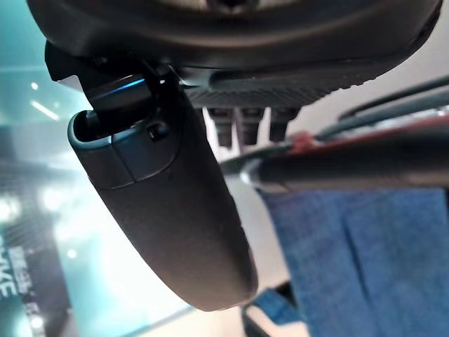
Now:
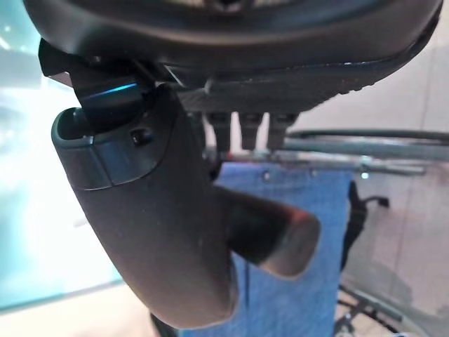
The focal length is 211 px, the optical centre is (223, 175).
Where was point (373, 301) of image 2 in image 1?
out of view
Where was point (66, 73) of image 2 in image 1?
on the gripper
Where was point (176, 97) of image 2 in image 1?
on the gripper
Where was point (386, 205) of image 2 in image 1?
out of view
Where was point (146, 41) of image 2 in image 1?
on the gripper
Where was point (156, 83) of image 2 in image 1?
on the gripper
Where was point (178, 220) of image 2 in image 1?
on the gripper
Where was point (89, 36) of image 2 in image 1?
on the gripper
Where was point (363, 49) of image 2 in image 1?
on the gripper
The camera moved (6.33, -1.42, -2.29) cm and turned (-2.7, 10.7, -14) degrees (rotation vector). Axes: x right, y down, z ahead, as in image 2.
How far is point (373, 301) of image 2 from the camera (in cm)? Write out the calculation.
In image 1: out of view, so can't triangulate
Depth ≈ 66.9 cm
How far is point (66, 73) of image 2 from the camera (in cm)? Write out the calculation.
In image 1: it moves with the camera, so can't triangulate
Depth ≈ 4.9 cm
